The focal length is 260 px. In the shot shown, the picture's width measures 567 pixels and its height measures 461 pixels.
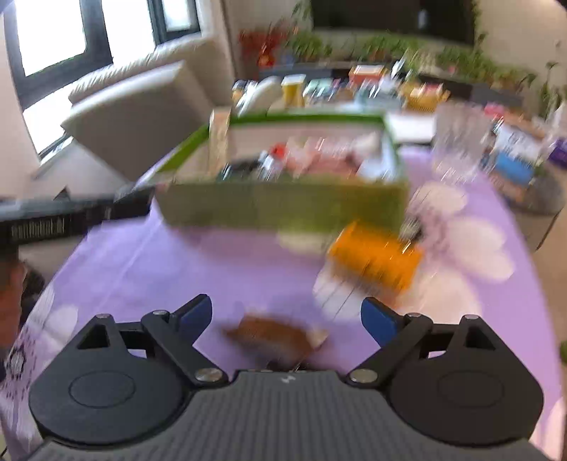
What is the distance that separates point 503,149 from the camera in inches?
20.50

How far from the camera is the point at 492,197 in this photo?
11.15 inches

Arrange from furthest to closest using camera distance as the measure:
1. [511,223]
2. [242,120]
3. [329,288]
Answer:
[242,120] > [511,223] > [329,288]

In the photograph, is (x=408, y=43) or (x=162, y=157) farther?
(x=408, y=43)

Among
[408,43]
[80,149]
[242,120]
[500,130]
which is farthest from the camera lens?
[408,43]

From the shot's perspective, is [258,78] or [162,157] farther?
[258,78]

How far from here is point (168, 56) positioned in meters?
0.516

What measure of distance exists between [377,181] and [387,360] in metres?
0.176

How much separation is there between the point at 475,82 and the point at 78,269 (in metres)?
2.861

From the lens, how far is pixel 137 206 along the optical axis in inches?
6.37

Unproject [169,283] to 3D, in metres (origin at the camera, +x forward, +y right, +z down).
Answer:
(0.240, -0.116, 0.047)

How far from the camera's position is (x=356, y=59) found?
1953 mm

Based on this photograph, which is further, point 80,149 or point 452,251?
point 80,149

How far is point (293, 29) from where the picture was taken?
1889 millimetres

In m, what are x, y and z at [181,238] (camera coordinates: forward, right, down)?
(0.288, -0.120, 0.002)

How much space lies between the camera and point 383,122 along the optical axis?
0.350m

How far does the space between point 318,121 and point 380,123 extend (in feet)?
0.315

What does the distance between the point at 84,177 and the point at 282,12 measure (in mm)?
2164

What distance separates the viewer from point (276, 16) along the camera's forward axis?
1.821 m

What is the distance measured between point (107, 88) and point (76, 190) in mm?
666

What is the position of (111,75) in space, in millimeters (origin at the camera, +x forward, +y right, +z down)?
(534, -509, -469)

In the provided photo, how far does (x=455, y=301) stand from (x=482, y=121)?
0.251 meters

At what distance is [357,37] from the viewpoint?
183.4 cm
